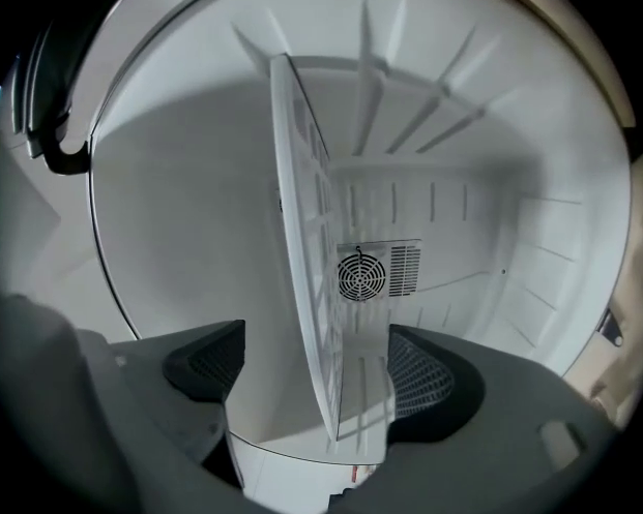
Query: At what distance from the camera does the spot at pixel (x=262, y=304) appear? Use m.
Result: 0.232m
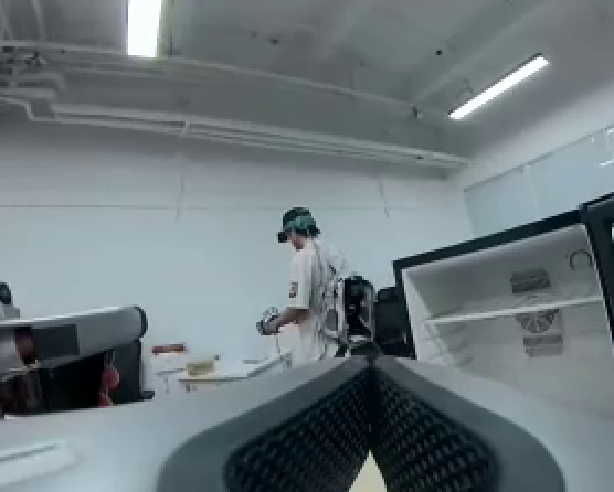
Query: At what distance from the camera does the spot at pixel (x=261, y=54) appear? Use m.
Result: 3.623m
